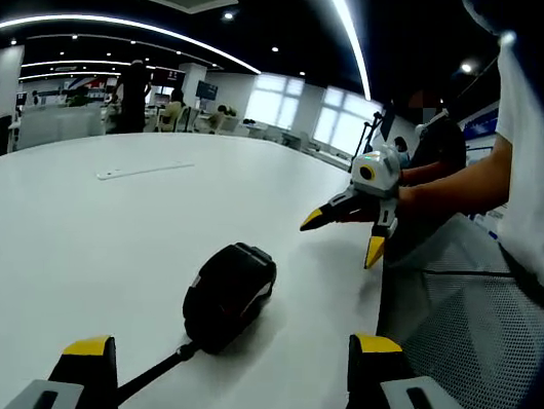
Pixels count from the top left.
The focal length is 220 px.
Q: From the surface at (x=322, y=220), how far is the surface at (x=179, y=366)?
(1) 0.171 m
(2) 0.302 m
(3) 0.096 m
A: 2
Q: Range to the surface at (x=371, y=72)?
(1) 1.552 m
(2) 3.413 m
A: 2
Q: Okay, the surface at (x=264, y=74) versus the surface at (x=319, y=368): which one's closer to the camera?
(1) the surface at (x=264, y=74)
(2) the surface at (x=319, y=368)
A: 2
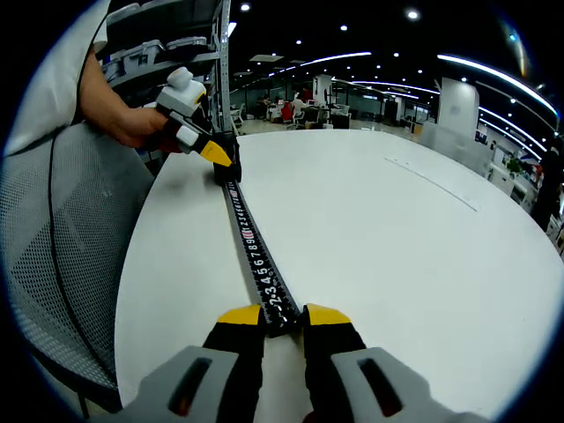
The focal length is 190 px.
Q: From the surface at (x=429, y=295), how far is the blade at (x=256, y=256)?
(1) 0.306 m
(2) 0.168 m
A: 2
Q: Range to the blade at (x=256, y=256)?
(1) 0.158 m
(2) 0.085 m
A: 1
Q: Okay, the surface at (x=300, y=336) versus the surface at (x=305, y=192): which one's closer to the camera?
(1) the surface at (x=300, y=336)
(2) the surface at (x=305, y=192)
A: 1
